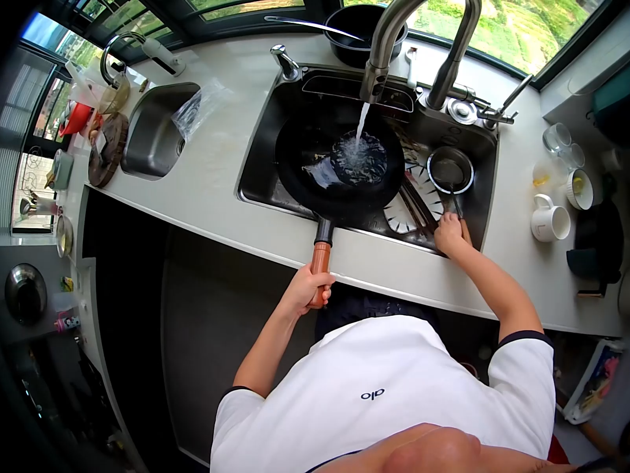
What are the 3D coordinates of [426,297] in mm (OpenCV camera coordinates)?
(251, 141, 499)

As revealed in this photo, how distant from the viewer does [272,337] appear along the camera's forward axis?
1.322 ft

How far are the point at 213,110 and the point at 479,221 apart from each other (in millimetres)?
801

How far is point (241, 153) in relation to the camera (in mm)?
581

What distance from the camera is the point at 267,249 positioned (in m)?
0.545

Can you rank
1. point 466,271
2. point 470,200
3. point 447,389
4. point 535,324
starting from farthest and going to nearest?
point 470,200 > point 466,271 > point 535,324 > point 447,389

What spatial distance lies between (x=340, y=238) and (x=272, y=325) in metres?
0.232

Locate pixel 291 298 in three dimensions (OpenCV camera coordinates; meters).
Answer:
(-0.043, 0.108, 0.411)

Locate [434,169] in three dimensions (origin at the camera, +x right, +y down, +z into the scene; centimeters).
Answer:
(37.9, -21.8, 68.6)

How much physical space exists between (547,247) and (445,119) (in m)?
0.447

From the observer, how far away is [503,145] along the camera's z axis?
0.431 meters

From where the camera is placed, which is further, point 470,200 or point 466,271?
point 470,200

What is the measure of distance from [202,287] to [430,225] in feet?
5.782

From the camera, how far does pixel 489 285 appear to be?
0.339 metres

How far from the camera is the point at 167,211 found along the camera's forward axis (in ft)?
2.021

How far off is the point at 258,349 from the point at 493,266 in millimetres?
460

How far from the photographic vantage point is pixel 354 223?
69.4 centimetres

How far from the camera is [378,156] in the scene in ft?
1.987

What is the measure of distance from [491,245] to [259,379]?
1.880 ft

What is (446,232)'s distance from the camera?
19.14 inches

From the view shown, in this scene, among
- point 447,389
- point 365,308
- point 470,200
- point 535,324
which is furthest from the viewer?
point 470,200
